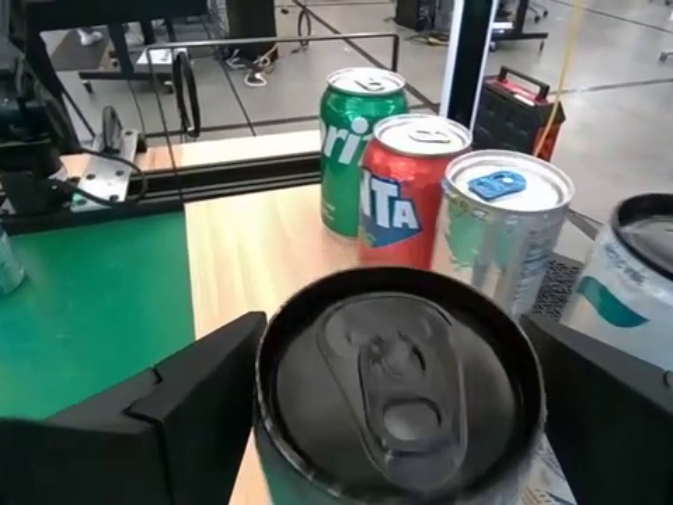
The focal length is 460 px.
> To separate the silver-blue can at (502, 223) from the gripper, is it good advice to move the silver-blue can at (502, 223) toward the camera image's right?
yes
> To keep a tool well away from the green can at (355, 133), on which side of the silver-blue can at (502, 223) should it wait, left or right in the image?
right
